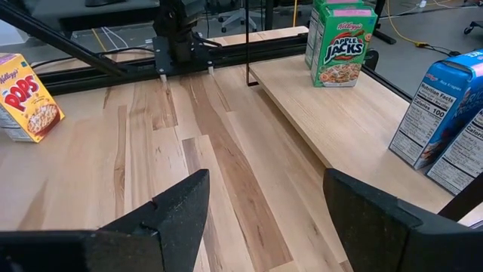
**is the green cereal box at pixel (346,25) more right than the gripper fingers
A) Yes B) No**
A) Yes

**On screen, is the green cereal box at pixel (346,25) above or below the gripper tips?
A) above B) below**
A) above

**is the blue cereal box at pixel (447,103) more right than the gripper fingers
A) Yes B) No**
A) Yes

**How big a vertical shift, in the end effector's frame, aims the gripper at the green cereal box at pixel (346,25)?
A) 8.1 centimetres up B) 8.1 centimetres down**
A) 8.1 centimetres up

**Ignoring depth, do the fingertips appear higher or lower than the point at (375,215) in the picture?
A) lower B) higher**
B) higher

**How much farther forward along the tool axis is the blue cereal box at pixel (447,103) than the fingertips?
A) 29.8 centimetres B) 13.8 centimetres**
B) 13.8 centimetres

